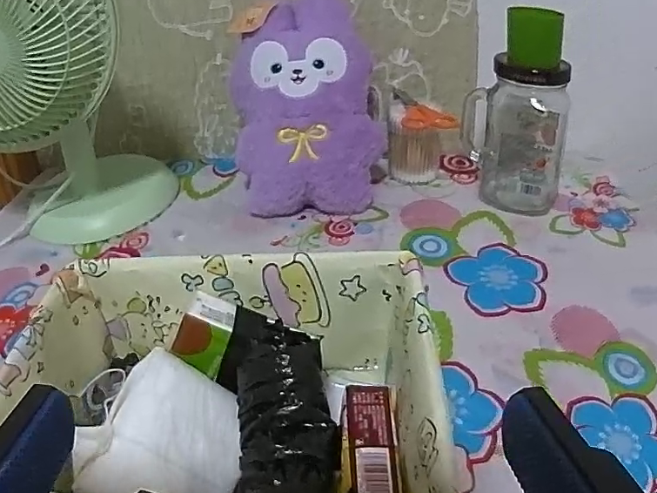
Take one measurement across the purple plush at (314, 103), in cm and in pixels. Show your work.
Actual size: about 12.3 cm
Edges: (238, 110), (367, 99)
Size in pixels = sqrt((367 - 238)^2 + (110 - 99)^2) = 129 px
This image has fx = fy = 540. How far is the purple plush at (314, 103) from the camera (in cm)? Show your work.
Depth = focal length * actual size / size in pixels = 540 * 12.3 / 129 = 51.5 cm
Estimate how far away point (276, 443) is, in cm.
23.2
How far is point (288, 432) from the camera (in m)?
0.237
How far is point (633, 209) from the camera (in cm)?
46.3
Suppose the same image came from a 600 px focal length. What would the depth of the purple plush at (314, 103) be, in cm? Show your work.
Depth = focal length * actual size / size in pixels = 600 * 12.3 / 129 = 57.2 cm
